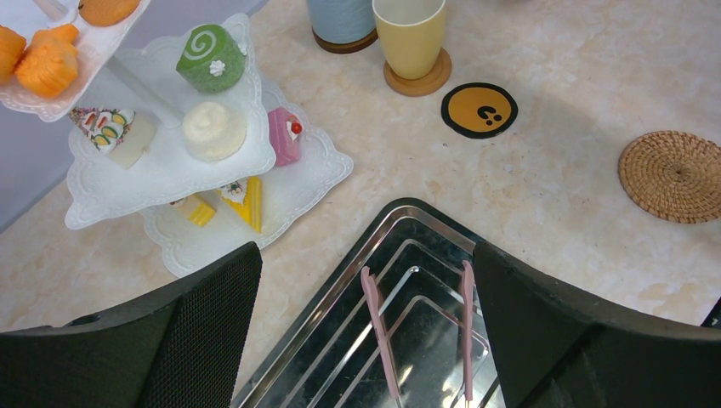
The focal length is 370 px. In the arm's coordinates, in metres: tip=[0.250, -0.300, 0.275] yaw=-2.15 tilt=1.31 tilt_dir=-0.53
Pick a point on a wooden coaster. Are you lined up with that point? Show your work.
Wooden coaster: at (669, 161)
Going straight down, the gripper lands at: (411, 326)
Offset right in the picture ≈ 0.286 m
Offset up in the picture ≈ 0.160 m
Picture right, in the arm's axes = (cos(yaw), sin(yaw)) = (cos(-2.15), sin(-2.15)) = (-0.547, -0.837)
Picture up, in the arm's axes = (-sin(yaw), cos(yaw)) = (0.837, -0.547)
Move = offset right × picture right + offset up × picture up = 0.286 × (-0.547, -0.837) + 0.160 × (0.837, -0.547) = (-0.023, -0.327) m
Target = tip + move = (0.250, -0.300) + (-0.023, -0.327) = (0.227, -0.627) m
Distance to move = √((-0.023)² + (-0.327)²) = 0.328 m
Lined up (within 0.02 m)? 0.328 ≥ 0.02, so no
